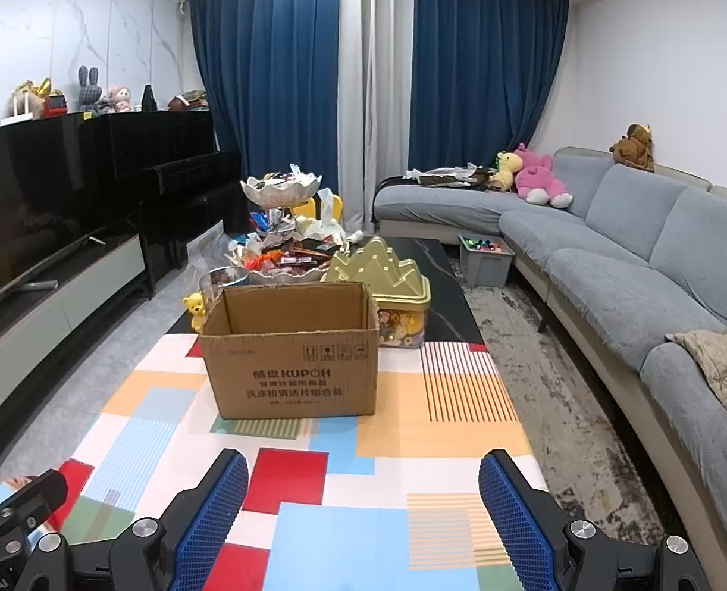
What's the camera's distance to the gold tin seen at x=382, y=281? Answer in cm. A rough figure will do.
~65cm
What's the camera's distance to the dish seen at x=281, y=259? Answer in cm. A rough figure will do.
~78cm
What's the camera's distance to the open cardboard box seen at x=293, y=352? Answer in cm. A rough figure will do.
~45cm
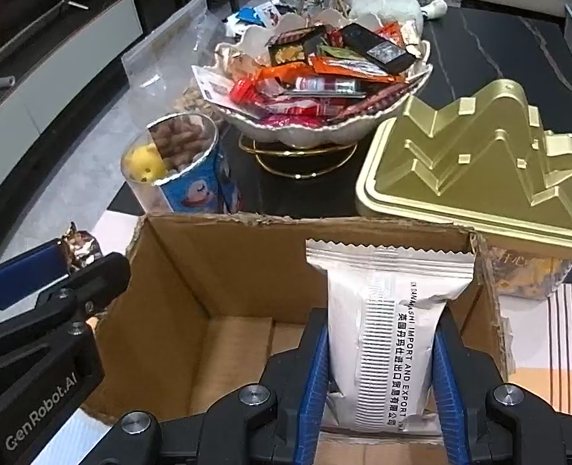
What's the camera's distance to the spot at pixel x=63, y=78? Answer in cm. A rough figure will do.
~120cm
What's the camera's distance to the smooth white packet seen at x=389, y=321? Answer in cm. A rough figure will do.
~11cm
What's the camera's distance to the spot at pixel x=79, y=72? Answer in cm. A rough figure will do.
~126cm
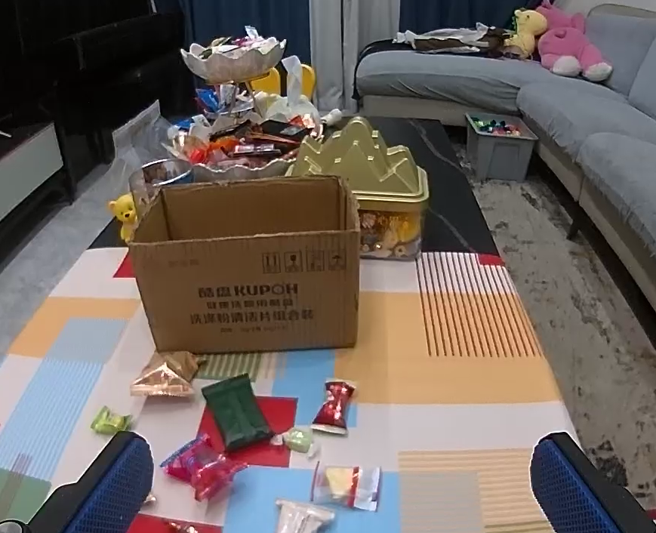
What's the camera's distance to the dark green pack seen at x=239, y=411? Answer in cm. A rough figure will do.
~44cm
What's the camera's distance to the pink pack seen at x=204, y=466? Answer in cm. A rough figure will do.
~36cm
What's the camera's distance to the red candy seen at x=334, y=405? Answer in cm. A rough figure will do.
~44cm
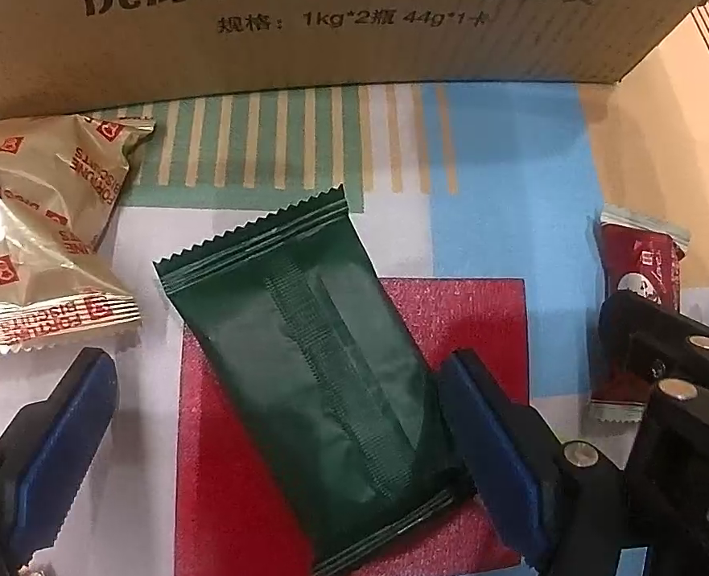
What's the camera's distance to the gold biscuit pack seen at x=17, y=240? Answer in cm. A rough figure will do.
~9cm
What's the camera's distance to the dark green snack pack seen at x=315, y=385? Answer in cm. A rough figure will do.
~12cm
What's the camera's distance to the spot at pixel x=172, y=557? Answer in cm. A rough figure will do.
~11cm
